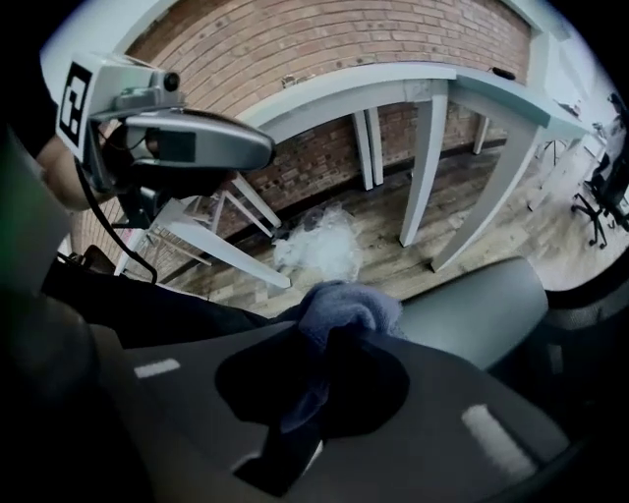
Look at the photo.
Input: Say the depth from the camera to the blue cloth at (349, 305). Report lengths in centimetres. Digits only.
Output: 8.9
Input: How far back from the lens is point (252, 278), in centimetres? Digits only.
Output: 102.1
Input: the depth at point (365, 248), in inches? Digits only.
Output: 32.8
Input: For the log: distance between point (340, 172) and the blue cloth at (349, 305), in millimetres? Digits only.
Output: 1025
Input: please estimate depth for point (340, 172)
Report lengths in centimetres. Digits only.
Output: 92.8
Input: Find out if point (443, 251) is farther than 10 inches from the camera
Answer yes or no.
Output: yes
